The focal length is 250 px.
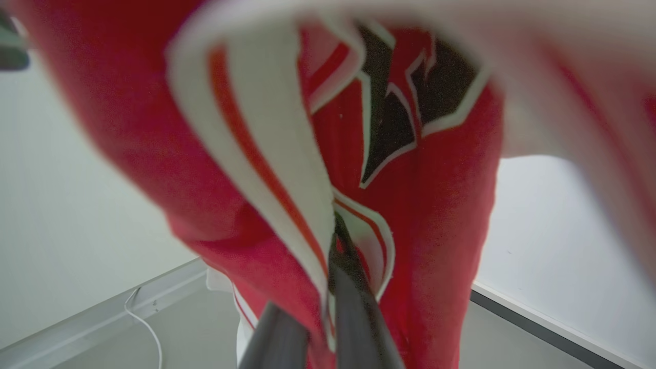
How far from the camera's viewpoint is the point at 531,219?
0.527m

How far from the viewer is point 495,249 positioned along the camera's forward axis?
613 millimetres

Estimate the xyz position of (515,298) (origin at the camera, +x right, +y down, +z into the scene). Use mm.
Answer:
(477, 233, 610)

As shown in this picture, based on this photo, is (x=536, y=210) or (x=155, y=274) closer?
(x=536, y=210)

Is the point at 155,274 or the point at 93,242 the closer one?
the point at 93,242

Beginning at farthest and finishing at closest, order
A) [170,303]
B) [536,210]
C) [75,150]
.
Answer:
[170,303] > [536,210] > [75,150]

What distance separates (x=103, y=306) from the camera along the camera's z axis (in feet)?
1.760

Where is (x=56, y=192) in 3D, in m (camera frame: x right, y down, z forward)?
(-0.496, -0.024, 0.441)

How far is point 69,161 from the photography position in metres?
0.442

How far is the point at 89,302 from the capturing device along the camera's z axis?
1.696ft

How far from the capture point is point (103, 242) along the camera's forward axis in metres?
0.515

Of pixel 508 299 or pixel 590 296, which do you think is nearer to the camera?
pixel 590 296

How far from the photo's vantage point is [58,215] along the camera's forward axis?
0.451 m

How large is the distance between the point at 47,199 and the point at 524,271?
3.306ft

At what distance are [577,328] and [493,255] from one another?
23.1cm

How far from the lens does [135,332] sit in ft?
1.738

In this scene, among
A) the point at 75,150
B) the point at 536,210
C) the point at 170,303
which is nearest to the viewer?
the point at 75,150

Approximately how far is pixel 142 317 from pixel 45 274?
205 millimetres

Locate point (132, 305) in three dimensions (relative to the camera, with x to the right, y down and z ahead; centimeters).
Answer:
(-45.0, 23.3, 57.0)

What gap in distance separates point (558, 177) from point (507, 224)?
16.0 centimetres

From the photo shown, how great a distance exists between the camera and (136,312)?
56.7 centimetres

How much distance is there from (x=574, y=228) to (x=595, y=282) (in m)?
0.131

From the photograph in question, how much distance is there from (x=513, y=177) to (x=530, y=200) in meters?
0.057
